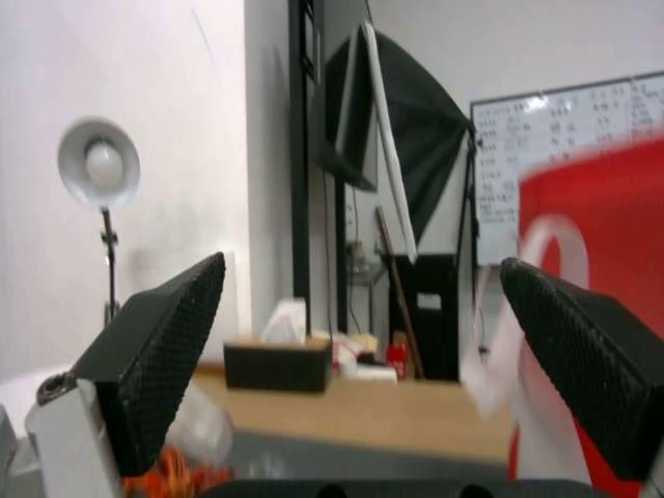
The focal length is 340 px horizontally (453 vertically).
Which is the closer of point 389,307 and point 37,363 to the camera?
point 37,363

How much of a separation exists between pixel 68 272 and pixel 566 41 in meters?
2.909

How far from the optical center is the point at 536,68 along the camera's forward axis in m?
2.317

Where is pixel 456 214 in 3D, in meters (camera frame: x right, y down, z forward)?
(0.940, -0.196, 2.572)

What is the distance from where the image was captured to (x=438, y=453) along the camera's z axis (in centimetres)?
52.1

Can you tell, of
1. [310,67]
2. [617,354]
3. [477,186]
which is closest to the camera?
[617,354]

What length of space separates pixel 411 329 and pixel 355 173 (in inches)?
70.11

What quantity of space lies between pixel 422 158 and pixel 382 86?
0.843 feet

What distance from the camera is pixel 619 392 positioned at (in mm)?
72

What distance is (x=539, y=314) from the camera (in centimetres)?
9.9

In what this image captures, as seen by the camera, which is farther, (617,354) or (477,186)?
(477,186)

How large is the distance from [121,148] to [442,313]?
7.965 ft

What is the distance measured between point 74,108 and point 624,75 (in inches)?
116.08

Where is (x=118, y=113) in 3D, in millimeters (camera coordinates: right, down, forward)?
(-600, -283, 930)

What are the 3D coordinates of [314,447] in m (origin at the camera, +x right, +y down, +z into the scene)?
(-0.031, 0.243, 0.547)

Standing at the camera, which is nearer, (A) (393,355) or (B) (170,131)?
(B) (170,131)

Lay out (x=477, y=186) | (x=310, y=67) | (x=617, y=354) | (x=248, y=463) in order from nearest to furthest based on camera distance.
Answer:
(x=617, y=354), (x=248, y=463), (x=310, y=67), (x=477, y=186)

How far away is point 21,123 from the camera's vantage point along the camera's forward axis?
1.029m

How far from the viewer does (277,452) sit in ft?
1.770

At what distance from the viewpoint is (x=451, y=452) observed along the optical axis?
0.524 m

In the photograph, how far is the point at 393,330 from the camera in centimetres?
275.6

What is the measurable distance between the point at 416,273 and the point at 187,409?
2.329 m

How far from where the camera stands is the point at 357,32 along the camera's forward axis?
3.615 ft
